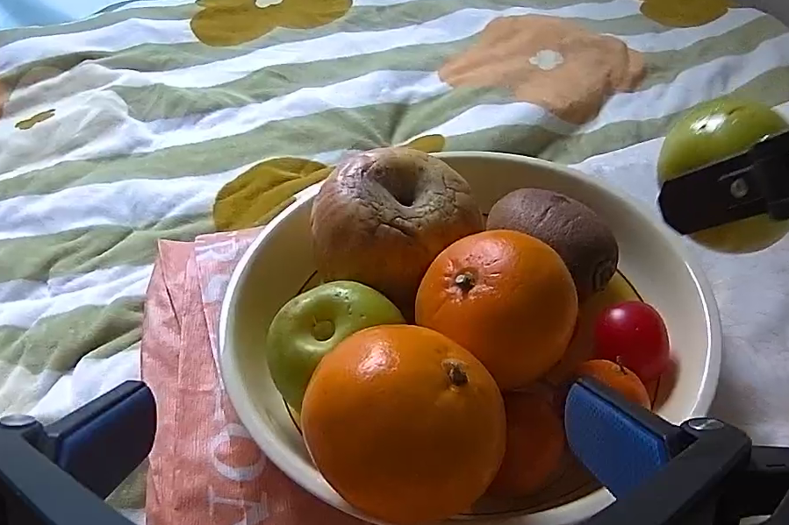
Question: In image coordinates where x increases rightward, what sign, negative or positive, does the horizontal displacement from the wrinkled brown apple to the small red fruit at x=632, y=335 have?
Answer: positive

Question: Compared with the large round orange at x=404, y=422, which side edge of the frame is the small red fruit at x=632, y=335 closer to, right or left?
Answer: right

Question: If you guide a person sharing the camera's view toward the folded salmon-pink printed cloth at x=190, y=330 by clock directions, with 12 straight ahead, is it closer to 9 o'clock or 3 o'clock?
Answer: 9 o'clock

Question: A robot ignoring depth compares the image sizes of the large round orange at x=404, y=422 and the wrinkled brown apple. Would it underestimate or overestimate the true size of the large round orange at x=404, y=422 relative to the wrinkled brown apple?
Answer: overestimate

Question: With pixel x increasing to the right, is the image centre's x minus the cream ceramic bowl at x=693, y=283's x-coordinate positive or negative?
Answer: negative

